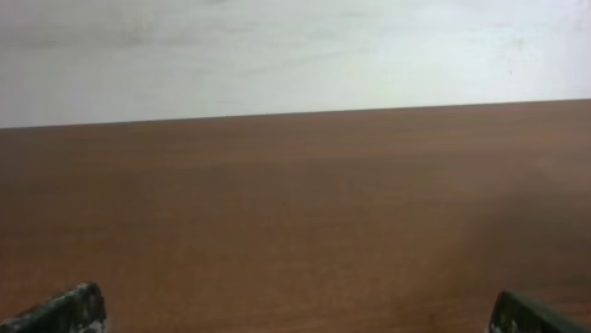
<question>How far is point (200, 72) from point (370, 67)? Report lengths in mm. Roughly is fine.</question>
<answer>254 mm</answer>
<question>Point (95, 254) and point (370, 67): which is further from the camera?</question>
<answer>Point (370, 67)</answer>
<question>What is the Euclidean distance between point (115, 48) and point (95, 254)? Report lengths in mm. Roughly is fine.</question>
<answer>327 mm</answer>
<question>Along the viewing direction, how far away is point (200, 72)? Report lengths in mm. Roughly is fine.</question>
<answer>592 mm</answer>
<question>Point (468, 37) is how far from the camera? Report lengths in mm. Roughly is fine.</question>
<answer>592 mm</answer>
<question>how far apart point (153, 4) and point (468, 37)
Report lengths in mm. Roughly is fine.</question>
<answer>454 mm</answer>
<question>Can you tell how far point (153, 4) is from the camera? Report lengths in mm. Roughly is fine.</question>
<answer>543 mm</answer>
